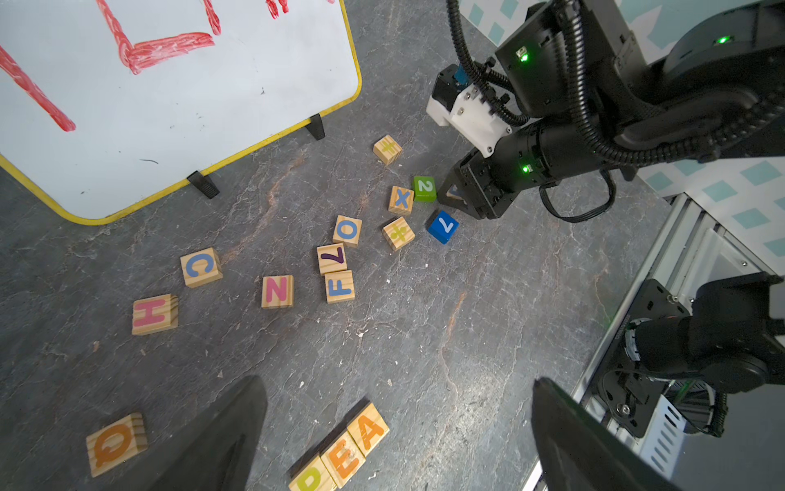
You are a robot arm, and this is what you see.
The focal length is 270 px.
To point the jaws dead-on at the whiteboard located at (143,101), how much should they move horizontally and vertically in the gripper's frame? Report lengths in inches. Shift 9.2in left and 3.1in up.
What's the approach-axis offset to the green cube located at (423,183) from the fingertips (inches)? 11.9in or so.
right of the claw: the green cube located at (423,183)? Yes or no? yes
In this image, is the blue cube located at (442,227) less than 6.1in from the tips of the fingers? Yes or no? no
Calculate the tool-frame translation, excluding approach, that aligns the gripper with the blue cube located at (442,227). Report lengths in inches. Move the gripper 2.4in right and 2.4in down.
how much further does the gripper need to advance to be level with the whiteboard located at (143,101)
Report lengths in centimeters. Roughly 21.9cm.
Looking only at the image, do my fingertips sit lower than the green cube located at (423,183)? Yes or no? Yes.
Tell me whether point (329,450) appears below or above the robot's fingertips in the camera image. Point (329,450) appears below the robot's fingertips in the camera image.
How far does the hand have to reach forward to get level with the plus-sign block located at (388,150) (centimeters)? Roughly 33.0cm.
